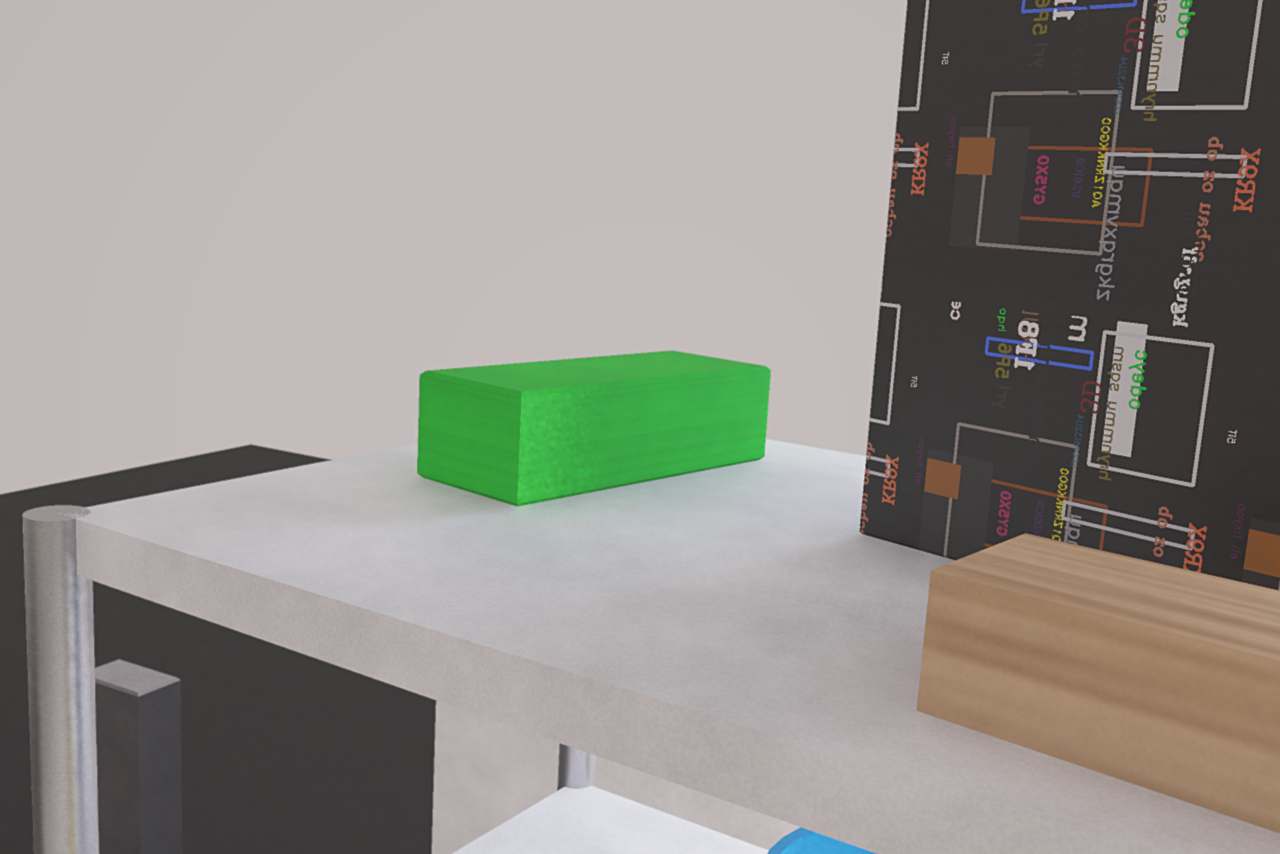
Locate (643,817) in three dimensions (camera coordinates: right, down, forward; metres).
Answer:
(0.001, 0.152, 0.497)

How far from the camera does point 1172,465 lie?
27.2cm

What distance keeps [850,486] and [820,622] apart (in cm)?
13.1

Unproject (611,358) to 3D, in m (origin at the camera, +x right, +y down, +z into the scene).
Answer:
(-0.009, -0.022, 0.410)

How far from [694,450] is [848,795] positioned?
198 millimetres

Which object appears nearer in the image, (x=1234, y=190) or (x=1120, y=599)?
(x=1120, y=599)

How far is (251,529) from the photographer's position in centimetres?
30.6

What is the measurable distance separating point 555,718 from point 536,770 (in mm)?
747

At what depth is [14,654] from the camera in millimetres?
3629

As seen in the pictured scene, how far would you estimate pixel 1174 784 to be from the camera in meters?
0.192

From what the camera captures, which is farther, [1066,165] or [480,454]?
[480,454]

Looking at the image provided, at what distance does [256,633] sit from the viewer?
275 millimetres

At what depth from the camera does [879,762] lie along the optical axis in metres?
0.199

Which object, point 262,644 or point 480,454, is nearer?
point 480,454

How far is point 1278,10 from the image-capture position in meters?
0.249

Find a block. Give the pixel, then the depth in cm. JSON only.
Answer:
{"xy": [588, 423], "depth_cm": 35.5}

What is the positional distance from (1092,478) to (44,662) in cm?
25.0

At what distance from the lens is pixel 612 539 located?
1.035ft
